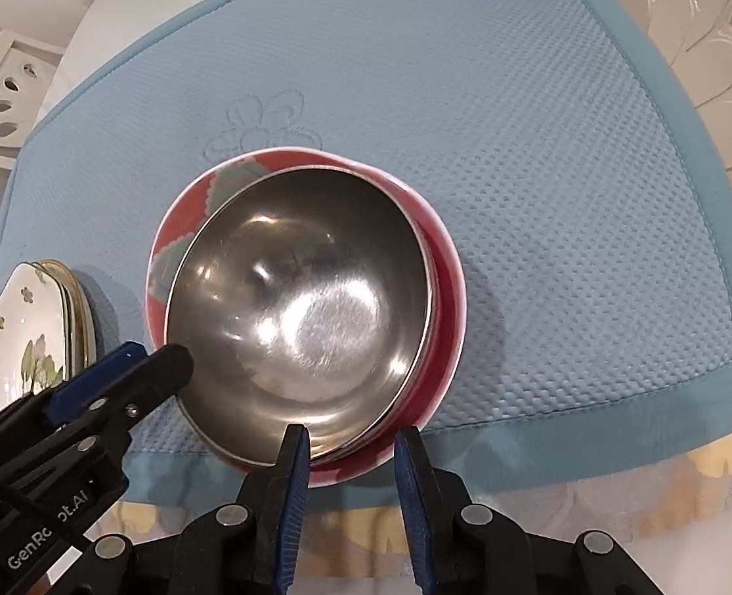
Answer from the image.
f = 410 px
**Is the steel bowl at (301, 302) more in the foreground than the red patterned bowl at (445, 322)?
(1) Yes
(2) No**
2

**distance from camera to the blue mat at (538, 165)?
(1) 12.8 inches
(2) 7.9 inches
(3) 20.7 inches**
2

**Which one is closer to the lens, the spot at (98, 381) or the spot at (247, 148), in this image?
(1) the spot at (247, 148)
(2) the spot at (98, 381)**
2

